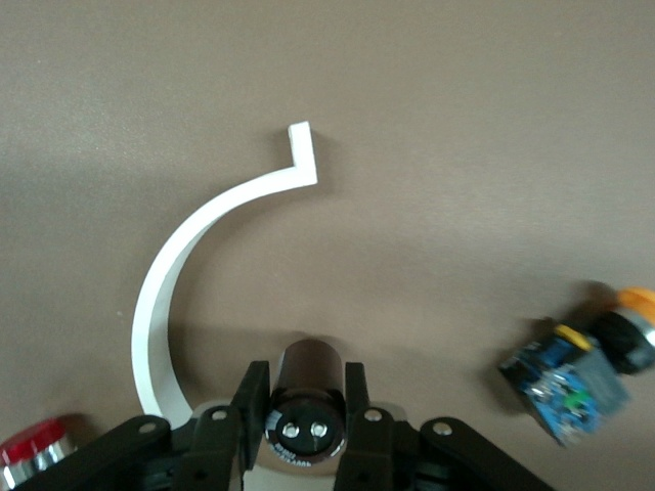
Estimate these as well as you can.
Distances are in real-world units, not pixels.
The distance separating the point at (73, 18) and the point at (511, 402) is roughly 270 mm.
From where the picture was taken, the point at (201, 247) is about 180 mm away.
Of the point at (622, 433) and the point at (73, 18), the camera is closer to the point at (73, 18).
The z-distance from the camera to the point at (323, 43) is 176 mm.
